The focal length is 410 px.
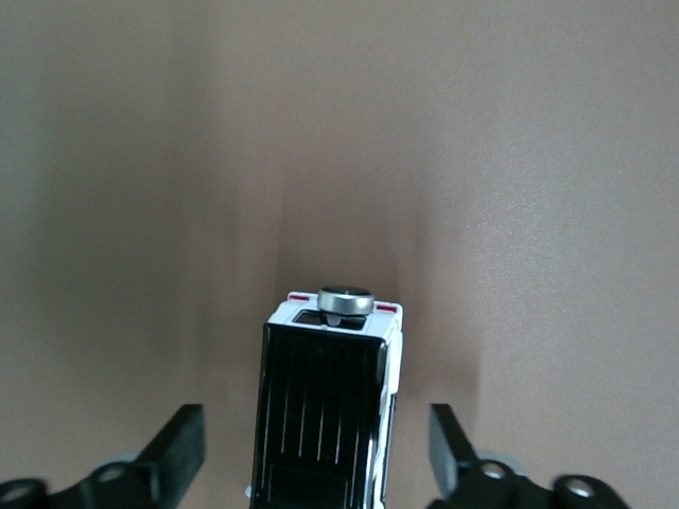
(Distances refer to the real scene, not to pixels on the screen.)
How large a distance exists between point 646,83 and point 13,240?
302 millimetres

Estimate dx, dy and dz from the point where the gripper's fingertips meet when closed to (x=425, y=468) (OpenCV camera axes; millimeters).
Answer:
(47, 30, 16)

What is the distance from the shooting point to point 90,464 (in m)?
0.210

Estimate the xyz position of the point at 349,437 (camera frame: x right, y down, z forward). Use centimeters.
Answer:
(0.2, 5.7, 13.2)

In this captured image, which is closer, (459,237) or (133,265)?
(459,237)

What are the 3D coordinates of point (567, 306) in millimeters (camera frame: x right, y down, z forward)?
(92, 20, 167)

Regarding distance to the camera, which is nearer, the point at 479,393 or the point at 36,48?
the point at 479,393

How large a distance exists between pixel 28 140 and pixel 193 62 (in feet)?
0.323

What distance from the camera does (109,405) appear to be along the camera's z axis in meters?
0.207

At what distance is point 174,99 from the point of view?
7.63 inches

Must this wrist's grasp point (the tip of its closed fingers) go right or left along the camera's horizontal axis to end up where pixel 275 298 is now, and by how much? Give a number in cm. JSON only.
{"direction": "left", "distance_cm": 2.1}

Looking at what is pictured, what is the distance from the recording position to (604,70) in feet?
0.529

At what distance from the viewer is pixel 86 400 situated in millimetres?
209

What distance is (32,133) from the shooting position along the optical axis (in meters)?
0.209

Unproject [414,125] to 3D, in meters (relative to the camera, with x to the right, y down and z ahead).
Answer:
(0.030, -0.057, 0.175)

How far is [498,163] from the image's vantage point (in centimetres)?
17.0

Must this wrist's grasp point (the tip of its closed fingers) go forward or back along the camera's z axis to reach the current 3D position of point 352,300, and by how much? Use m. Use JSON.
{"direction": "back", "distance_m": 0.019}

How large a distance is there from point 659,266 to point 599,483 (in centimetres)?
10.3

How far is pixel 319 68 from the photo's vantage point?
0.181 meters

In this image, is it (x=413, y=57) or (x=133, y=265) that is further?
(x=133, y=265)

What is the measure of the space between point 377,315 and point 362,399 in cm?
3.3

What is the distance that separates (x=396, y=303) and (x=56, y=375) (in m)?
0.180

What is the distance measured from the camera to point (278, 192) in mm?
187

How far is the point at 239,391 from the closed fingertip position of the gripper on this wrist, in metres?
0.049

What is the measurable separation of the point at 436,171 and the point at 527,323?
74 millimetres
